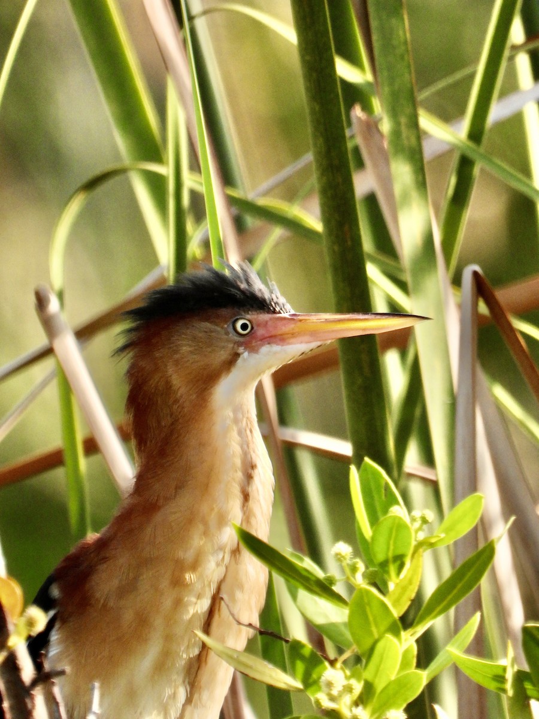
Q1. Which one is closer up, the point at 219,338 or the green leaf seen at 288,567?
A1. The green leaf seen at 288,567

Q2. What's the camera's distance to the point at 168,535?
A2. 0.442 meters

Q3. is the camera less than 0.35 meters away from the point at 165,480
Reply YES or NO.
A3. NO

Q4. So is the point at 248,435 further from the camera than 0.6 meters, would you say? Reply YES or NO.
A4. NO

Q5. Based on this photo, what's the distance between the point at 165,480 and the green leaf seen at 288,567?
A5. 0.127 meters

